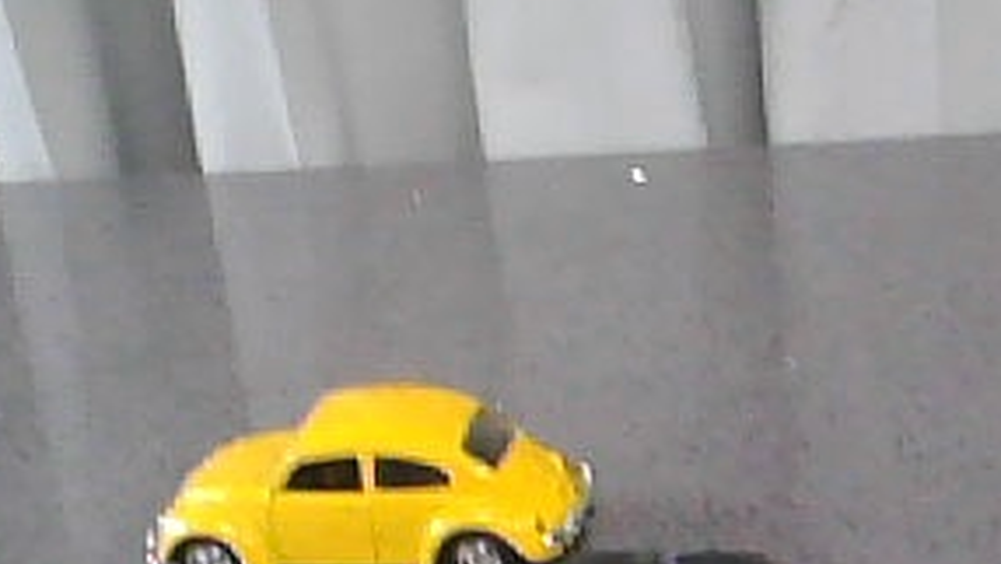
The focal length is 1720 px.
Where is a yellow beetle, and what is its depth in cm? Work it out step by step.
Position in the image: (418, 478)
Opposite edges: (179, 490), (588, 484)
Size in the image = √((588 − 179)² + (490 − 484)²) = 409 px
Physical size ≈ 10.3 cm
Distance from the camera = focal length × physical size ÷ size in the image = 1720 × 10.3 ÷ 409 = 43.3 cm
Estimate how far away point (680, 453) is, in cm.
48.6
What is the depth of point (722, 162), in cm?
74.8
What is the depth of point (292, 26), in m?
0.788
